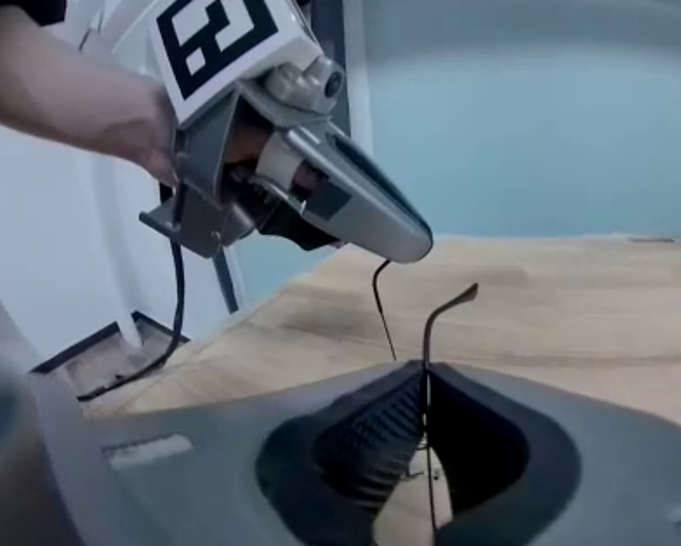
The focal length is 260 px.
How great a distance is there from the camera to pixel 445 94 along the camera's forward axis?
75.1 cm

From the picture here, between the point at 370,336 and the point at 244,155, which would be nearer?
the point at 244,155

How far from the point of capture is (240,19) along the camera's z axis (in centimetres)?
8.3

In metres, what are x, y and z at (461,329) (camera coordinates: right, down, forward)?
(0.120, 0.061, 0.249)

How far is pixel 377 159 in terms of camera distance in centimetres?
99.1

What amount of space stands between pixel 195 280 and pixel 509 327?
1.791 m

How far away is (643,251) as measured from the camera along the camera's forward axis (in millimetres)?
274

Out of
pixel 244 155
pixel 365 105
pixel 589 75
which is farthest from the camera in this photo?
pixel 365 105

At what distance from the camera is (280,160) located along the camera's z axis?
0.393ft

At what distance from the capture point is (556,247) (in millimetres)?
378

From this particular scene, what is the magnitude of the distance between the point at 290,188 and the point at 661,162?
1.146 m

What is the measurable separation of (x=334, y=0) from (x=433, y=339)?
48.65 inches

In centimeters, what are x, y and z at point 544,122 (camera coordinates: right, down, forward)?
(65.1, -49.7, 60.4)

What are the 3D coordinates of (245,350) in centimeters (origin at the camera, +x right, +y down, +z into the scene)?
(-10.5, 8.4, 29.5)

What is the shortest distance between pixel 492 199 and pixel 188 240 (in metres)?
0.931

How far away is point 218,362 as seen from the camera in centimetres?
28.0

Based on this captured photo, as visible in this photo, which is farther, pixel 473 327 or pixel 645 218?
pixel 645 218

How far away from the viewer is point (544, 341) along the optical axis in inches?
7.59

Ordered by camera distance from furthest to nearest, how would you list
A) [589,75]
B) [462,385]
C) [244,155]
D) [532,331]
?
[589,75] → [532,331] → [244,155] → [462,385]

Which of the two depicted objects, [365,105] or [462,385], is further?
[365,105]

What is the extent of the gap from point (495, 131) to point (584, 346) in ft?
2.740

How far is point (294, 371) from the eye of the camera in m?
0.250

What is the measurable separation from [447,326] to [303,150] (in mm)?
223
